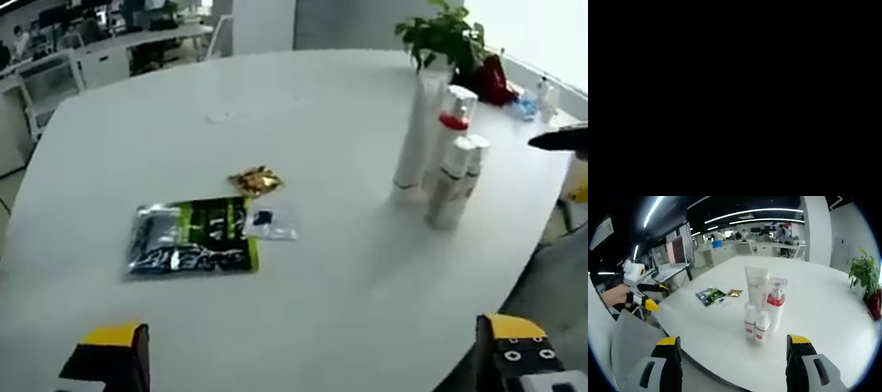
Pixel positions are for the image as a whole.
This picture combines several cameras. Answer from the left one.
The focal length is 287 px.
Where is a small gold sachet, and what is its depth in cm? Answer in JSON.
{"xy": [257, 181], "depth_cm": 40.7}
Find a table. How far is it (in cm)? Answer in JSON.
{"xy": [314, 313], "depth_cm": 25.4}
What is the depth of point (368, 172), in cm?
44.6
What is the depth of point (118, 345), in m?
0.072
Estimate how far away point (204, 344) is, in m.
0.218
